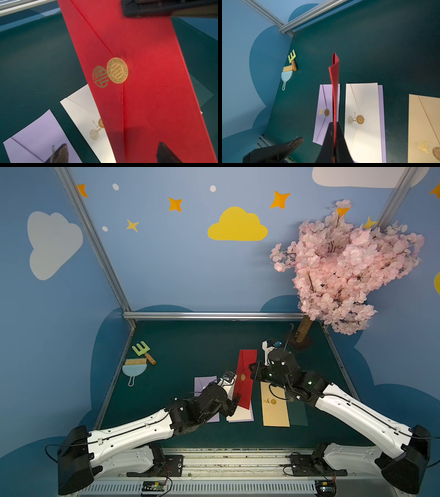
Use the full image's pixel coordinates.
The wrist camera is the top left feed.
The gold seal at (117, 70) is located 7 centimeters from the end effector's fingertips.
